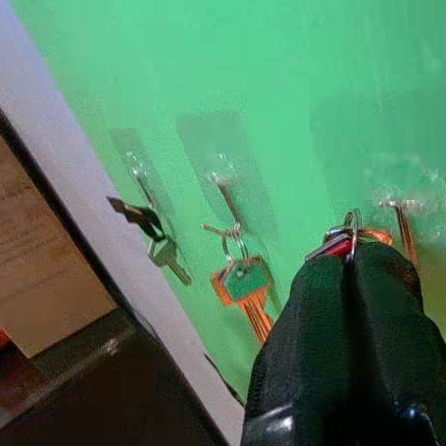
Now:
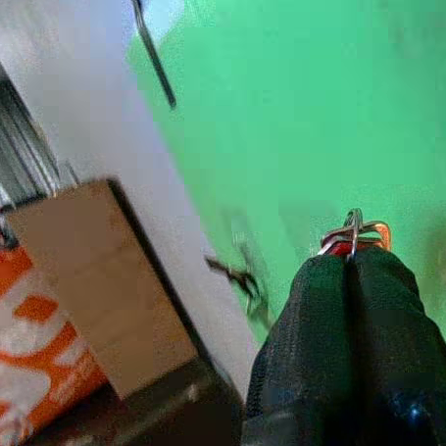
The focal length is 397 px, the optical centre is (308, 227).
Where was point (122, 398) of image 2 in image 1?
[29, 358]
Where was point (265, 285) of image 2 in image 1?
[171, 224]
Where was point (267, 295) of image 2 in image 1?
[174, 235]
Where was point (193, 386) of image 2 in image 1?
[112, 338]
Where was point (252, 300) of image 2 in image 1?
[157, 240]
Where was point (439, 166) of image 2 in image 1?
[368, 31]
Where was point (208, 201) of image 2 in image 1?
[97, 125]
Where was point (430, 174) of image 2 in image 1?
[356, 47]
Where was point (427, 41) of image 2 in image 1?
out of view
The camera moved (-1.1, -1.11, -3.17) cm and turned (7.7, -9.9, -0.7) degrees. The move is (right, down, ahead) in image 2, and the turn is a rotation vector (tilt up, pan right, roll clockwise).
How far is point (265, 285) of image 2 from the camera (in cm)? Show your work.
In image 1: (171, 224)
Lens distortion: small
Corrected for the turn = (171, 224) rotated by (-7.7, 9.9, 0.7) degrees = (243, 276)
Shift in x = 243 - 265 = -22 px
Pixels from centre = 243 - 308 = -65 px
Depth = (focal length * move right - pixels from centre * move ahead) / shift = (397 * (-1.1) - (-65) * (-3.17)) / (-22) = (-436.7 - 206.05) / (-22) = -642.75 / (-22) = 29.2 cm
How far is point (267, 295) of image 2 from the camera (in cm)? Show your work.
In image 1: (174, 235)
Lens distortion: small
Corrected for the turn = (174, 235) rotated by (-7.7, 9.9, 0.7) degrees = (246, 286)
Shift in x = 246 - 267 = -21 px
Pixels from centre = 246 - 308 = -62 px
Depth = (focal length * move right - pixels from centre * move ahead) / shift = (397 * (-1.1) - (-62) * (-3.17)) / (-21) = (-436.7 - 196.54) / (-21) = -633.24 / (-21) = 30.2 cm
